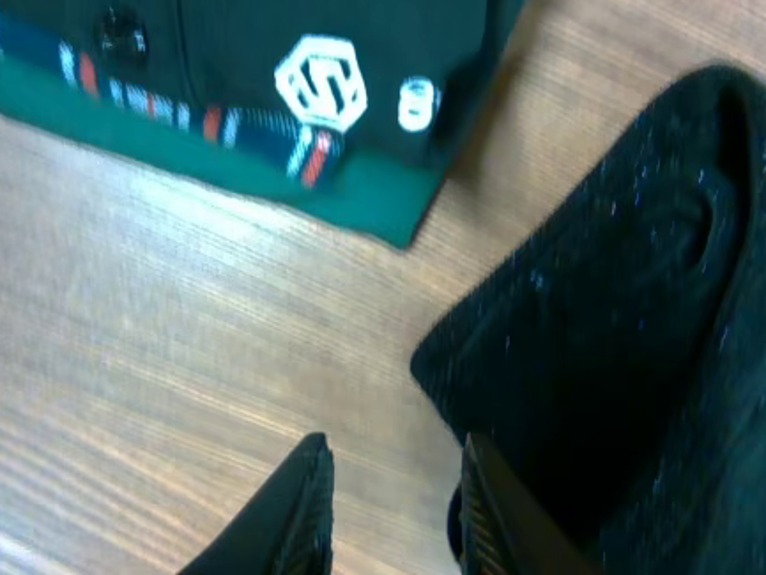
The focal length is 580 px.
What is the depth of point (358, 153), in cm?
20.7
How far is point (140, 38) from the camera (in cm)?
14.0
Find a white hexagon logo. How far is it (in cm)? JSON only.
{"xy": [321, 84], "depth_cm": 13.8}
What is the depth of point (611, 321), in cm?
22.1
